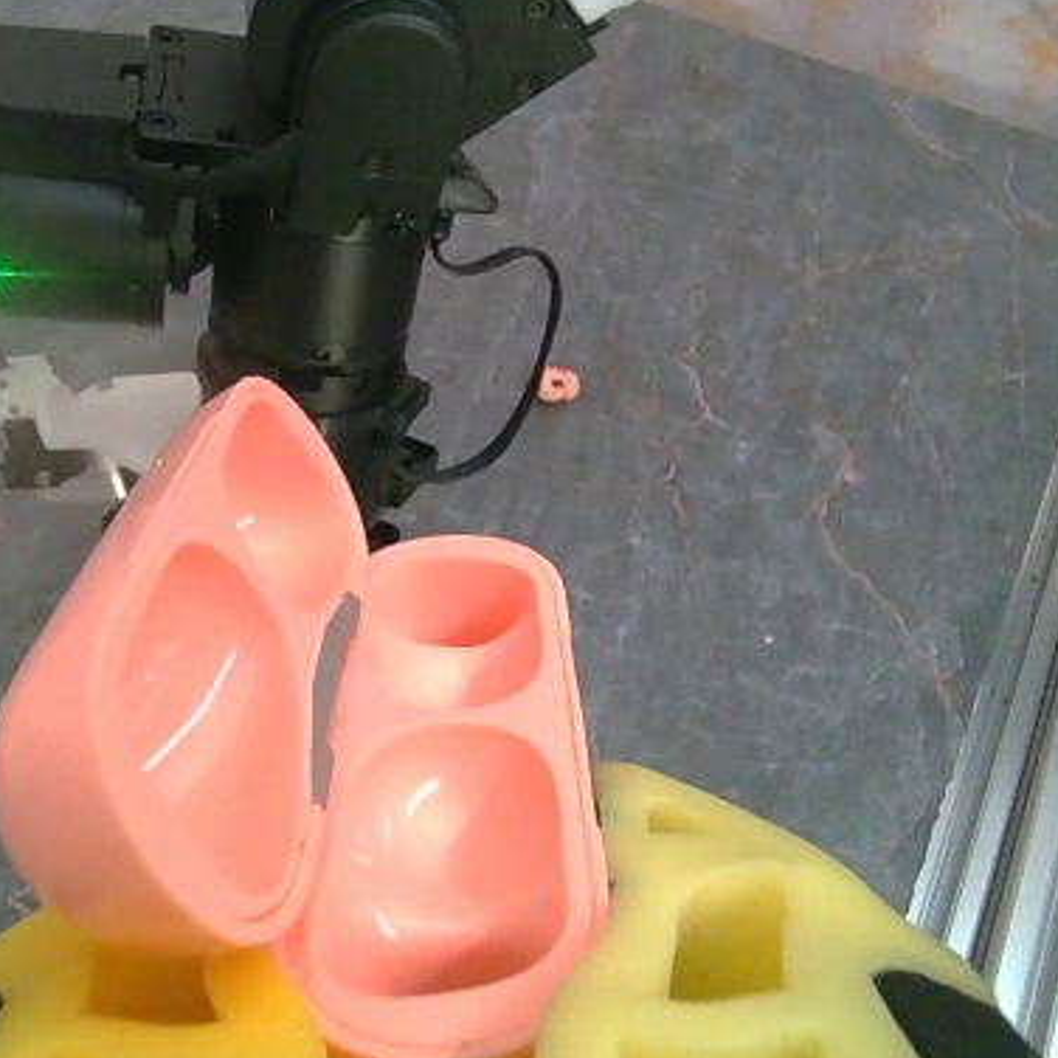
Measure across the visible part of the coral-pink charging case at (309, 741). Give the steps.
True size ≈ 3.9 cm
Endpoints: (70, 589), (597, 925)
Size in pixels = √((597 − 70)² + (925 − 589)²) = 625 px
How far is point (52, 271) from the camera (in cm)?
26.4
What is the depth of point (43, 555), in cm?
43.1
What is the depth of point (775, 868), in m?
0.071
